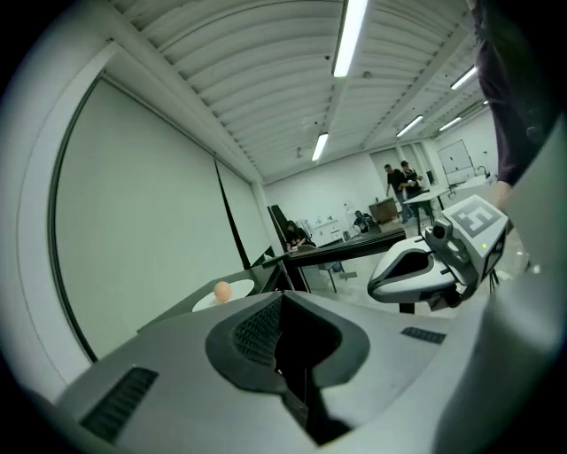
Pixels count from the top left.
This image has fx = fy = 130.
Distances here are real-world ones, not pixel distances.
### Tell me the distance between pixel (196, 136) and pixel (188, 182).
Around 0.76m, point to point.

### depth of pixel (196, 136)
Estimated at 1.34m.

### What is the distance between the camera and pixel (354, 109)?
Around 2.18m.

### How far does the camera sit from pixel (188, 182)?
I'd estimate 1.14m.

